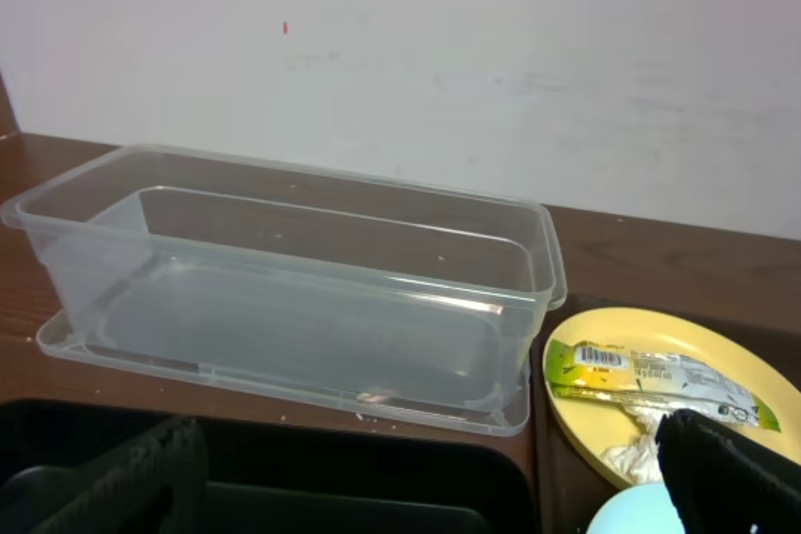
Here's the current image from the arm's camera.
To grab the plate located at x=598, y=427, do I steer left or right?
right

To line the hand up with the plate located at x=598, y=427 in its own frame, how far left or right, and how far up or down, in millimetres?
right: 109 mm / down: 157 mm

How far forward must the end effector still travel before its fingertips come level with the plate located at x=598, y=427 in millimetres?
162 mm

